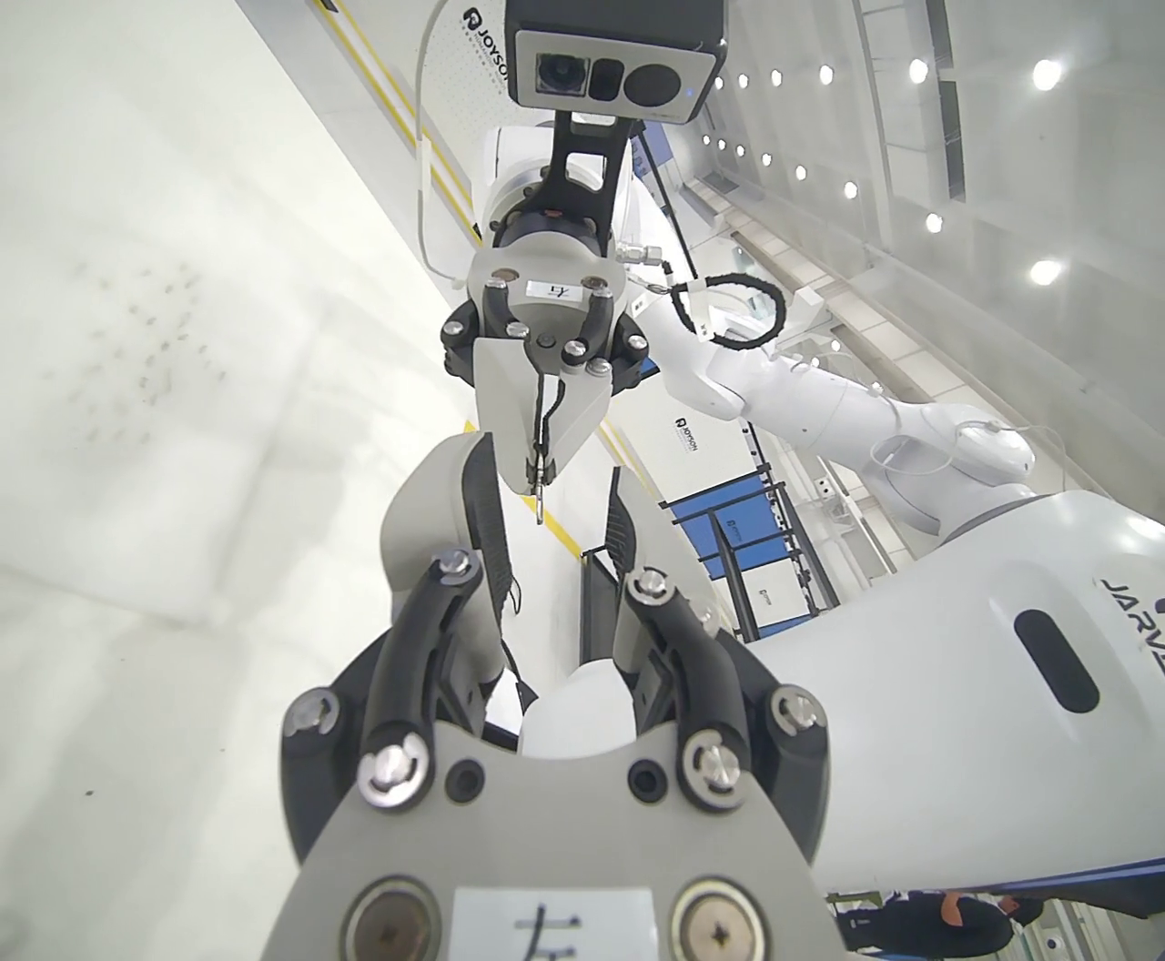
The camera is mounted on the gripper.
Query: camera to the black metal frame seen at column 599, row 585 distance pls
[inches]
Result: 91.0in
